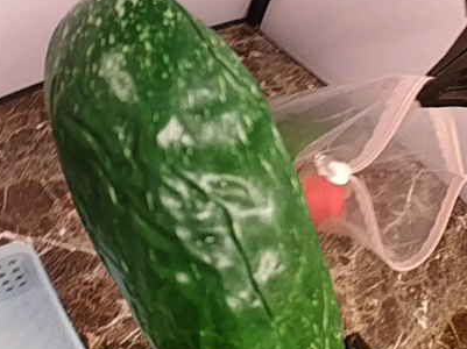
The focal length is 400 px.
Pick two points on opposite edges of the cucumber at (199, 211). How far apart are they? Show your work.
Physical size ≈ 3.3 cm
Endpoints: (99, 253), (295, 171)
Size in the image = √((295 − 99)² + (253 − 171)²) = 212 px
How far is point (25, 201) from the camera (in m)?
0.409
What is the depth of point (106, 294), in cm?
37.3
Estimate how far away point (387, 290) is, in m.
0.480
